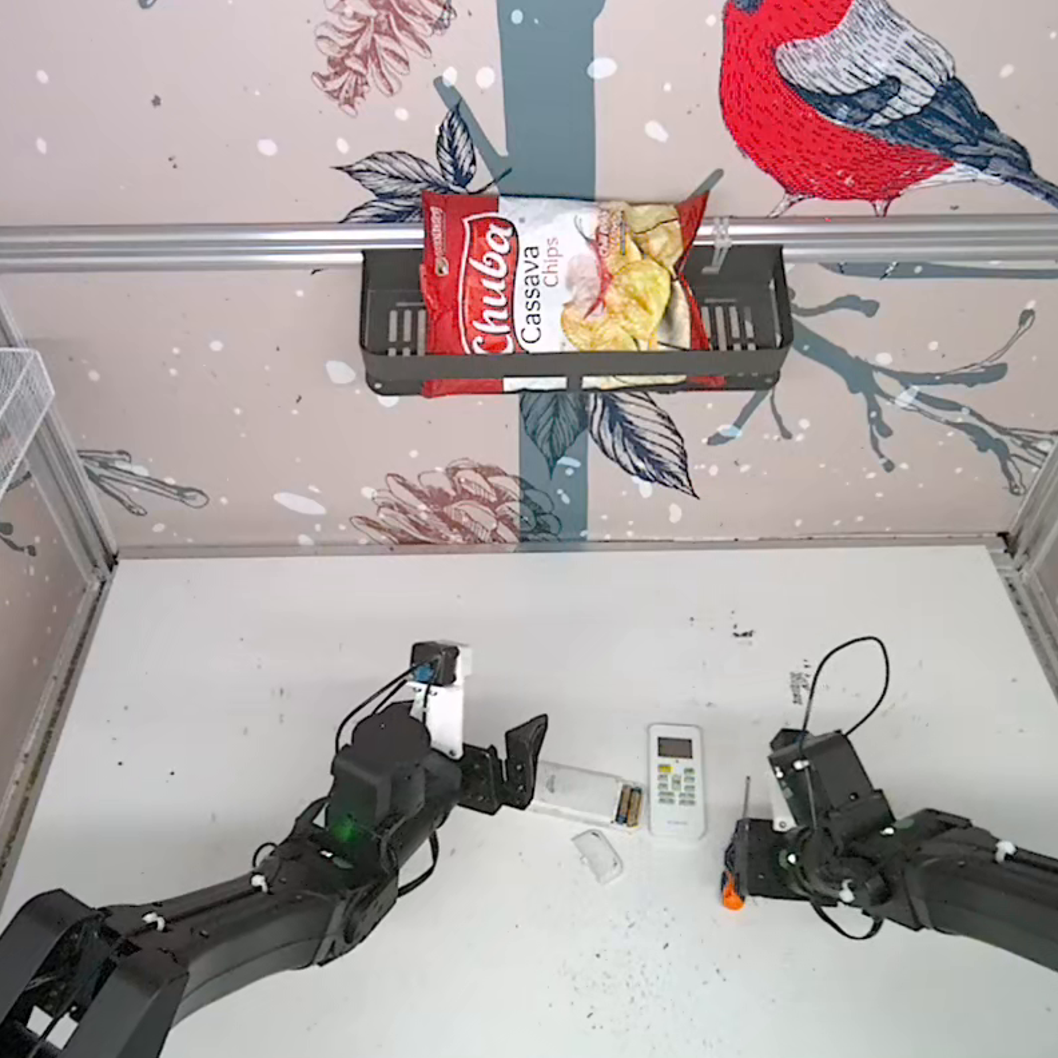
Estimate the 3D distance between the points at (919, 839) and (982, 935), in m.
0.077
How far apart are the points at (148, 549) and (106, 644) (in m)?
0.166
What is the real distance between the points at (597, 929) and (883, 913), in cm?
30.7
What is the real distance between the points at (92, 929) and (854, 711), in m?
0.837
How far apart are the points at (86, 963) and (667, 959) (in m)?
0.557
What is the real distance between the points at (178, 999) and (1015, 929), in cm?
47.0
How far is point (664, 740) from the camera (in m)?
1.035
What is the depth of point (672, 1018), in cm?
86.4
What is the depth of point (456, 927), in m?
0.914
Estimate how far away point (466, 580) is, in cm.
123.8
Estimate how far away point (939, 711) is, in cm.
108.1
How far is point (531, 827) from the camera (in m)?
0.982
